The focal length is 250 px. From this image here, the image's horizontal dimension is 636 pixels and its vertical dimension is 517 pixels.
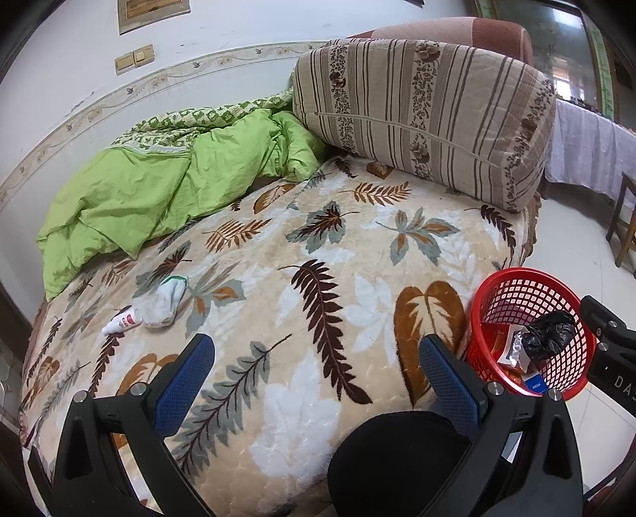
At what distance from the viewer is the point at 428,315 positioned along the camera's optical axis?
10.69 inches

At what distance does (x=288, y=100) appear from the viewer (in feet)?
2.48

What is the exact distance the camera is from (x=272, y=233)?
0.47 m

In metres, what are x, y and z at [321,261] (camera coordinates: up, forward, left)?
(0.005, 0.384, -0.007)

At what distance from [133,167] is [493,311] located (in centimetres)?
92.3

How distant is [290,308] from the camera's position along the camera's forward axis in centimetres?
31.7

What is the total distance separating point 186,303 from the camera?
36.9 cm

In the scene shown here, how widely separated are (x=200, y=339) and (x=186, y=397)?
0.094ft

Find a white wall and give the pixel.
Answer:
[246,28]

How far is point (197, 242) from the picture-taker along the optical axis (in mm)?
532

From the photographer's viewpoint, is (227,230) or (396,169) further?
(396,169)

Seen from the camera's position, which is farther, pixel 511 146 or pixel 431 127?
pixel 431 127

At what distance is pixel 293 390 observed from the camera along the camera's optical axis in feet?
0.75

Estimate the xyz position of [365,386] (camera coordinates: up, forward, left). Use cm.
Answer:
(-12.3, 22.3, -4.8)

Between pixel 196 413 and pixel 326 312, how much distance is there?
0.20 m

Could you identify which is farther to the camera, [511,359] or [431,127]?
[431,127]

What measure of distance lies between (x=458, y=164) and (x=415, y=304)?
347mm

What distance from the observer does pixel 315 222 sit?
0.49 metres
